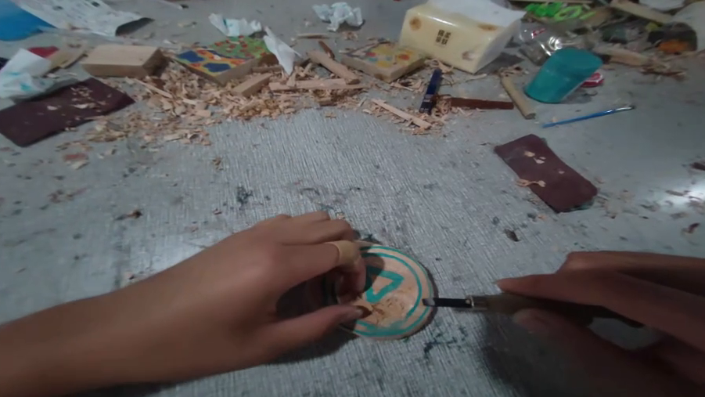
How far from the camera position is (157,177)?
0.25m

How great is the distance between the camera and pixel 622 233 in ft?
0.74

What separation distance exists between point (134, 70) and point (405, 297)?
447 mm

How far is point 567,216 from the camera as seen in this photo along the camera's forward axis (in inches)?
9.16

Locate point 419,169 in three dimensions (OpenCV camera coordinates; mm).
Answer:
(70, -40, 262)

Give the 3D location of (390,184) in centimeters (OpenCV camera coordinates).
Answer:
(3.8, -1.8, 24.9)

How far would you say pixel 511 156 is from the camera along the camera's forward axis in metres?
0.27

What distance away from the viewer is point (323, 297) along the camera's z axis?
0.17 meters

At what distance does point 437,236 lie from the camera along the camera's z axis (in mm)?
215

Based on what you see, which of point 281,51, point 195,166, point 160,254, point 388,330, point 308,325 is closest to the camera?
point 308,325

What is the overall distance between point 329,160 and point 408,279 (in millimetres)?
169

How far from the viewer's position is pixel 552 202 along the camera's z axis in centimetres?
23.8

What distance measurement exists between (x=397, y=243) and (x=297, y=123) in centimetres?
21.3

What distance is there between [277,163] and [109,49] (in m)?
0.30

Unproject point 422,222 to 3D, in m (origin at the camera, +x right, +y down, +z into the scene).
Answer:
(0.063, 0.029, 0.223)

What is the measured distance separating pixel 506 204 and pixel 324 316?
208 millimetres

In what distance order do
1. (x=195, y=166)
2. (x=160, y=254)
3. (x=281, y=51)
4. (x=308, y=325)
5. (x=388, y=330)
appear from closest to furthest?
(x=308, y=325)
(x=388, y=330)
(x=160, y=254)
(x=195, y=166)
(x=281, y=51)

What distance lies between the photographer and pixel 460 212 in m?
0.23

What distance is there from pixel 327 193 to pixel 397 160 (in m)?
0.09

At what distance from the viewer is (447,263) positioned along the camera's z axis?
0.657ft

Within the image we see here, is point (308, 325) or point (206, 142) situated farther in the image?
point (206, 142)

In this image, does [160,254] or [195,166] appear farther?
[195,166]
